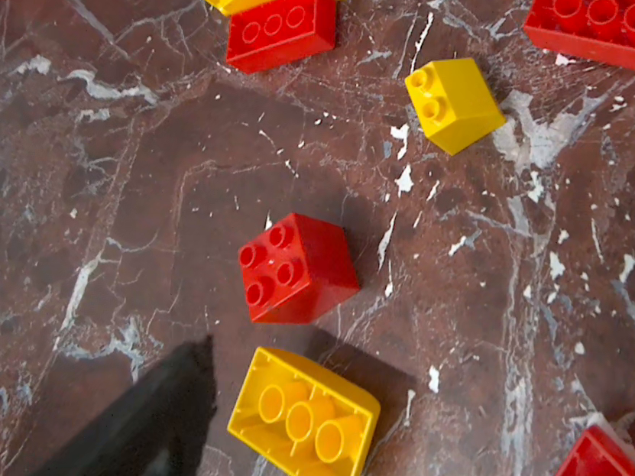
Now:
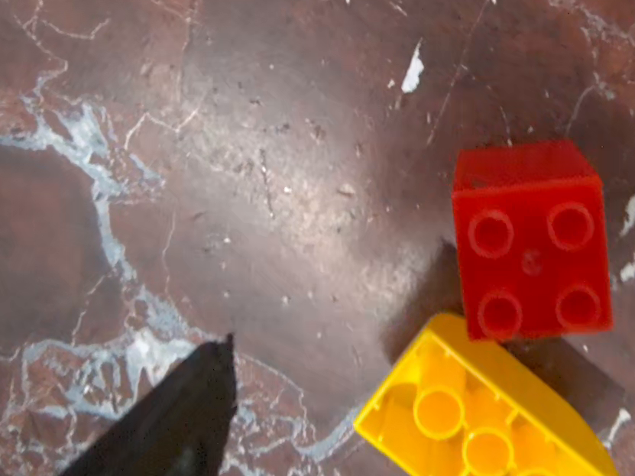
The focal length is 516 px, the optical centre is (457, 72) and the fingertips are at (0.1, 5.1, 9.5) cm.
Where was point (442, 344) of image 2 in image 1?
[267, 353]
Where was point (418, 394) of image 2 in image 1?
[260, 394]
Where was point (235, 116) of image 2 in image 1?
[194, 291]
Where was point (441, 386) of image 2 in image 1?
[271, 384]
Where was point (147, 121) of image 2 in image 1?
[156, 313]
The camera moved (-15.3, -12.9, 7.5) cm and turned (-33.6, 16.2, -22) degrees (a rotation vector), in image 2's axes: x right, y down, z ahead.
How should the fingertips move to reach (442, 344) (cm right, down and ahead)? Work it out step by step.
Same point in image 1: (267, 353)
Lens distortion: small
Without the rotation = (267, 353) rotated by (33.6, -16.2, 22) degrees = (61, -76)
Shift in y = -76 - 344 = -420 px
Pixels from centre = -76 - 72 = -148 px
Depth = (focal length * move down - pixels from centre * move ahead) / shift = (516 * (-12.9) - (-148) * 7.5) / (-420) = (-6656.4 - (-1110)) / (-420) = -5546.4 / (-420) = 13.2 cm
Right of the camera ≈ -0.4 cm
Down from the camera ≈ 6.5 cm
From the fingertips = (right, down, depth) - fingertips = (-0.4, 6.5, 13.2) - (0.1, 5.1, 9.5) = (-0.5, 1.4, 3.7) cm
Would the fingertips close on that exact spot? no
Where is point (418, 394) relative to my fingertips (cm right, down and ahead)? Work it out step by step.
Same point in image 1: (260, 394)
Lens distortion: small
Without the rotation = (260, 394) rotated by (33.6, -16.2, 22) degrees = (50, -40)
Shift in y = -40 - 394 = -434 px
Pixels from centre = -40 - 72 = -112 px
Depth = (focal length * move down - pixels from centre * move ahead) / shift = (516 * (-12.9) - (-112) * 7.5) / (-434) = (-6656.4 - (-840)) / (-434) = -5816.4 / (-434) = 13.4 cm
Right of the camera ≈ -1.0 cm
Down from the camera ≈ 7.8 cm
From the fingertips = (right, down, depth) - fingertips = (-1.0, 7.8, 13.4) - (0.1, 5.1, 9.5) = (-1.1, 2.7, 3.9) cm
Would the fingertips close on that exact spot? no
